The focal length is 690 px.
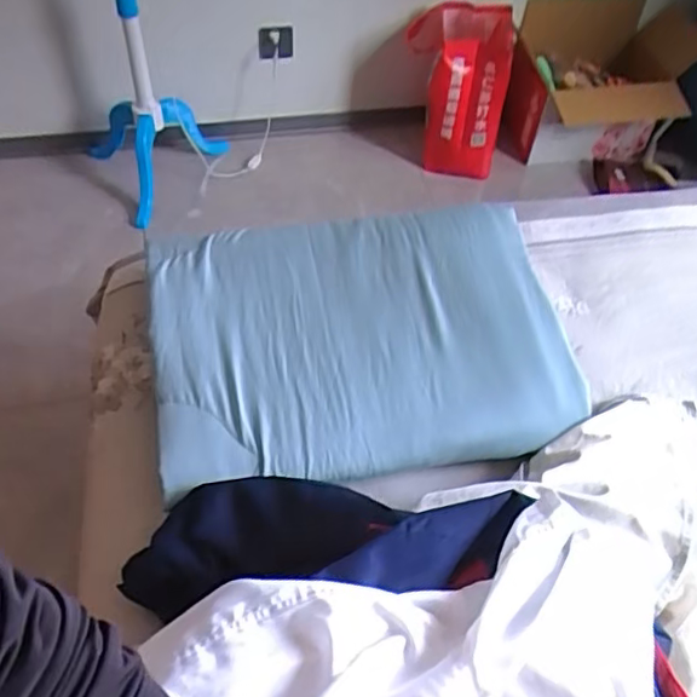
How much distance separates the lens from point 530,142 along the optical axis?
80.43 inches

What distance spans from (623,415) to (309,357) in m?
0.411

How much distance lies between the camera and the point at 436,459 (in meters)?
0.833

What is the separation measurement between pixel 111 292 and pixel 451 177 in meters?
1.225

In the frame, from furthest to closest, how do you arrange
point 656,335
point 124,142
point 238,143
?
point 238,143 > point 124,142 > point 656,335

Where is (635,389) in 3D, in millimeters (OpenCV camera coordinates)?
(406, 57, 976)

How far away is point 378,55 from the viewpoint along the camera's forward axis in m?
2.003

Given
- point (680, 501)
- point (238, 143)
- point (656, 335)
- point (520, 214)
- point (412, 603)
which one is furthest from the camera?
point (238, 143)

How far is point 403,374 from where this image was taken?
2.817 ft

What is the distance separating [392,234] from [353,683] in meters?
0.639

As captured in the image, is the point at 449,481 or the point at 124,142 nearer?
the point at 449,481

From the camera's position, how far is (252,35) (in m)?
1.765

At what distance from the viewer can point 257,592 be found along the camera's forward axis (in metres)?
0.511

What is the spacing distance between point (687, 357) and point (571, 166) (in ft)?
4.063

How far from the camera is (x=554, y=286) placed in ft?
3.593

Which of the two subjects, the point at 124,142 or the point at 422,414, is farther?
the point at 124,142

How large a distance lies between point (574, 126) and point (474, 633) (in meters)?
1.799

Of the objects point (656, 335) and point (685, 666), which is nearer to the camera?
point (685, 666)

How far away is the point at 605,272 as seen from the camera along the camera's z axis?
3.651ft

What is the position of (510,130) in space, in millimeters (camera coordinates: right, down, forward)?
(467, -631, 1994)

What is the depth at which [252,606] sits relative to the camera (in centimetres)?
50.4

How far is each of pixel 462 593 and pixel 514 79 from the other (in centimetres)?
162.9

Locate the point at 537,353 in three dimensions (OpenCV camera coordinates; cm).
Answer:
(23.5, 0.7, 85.6)
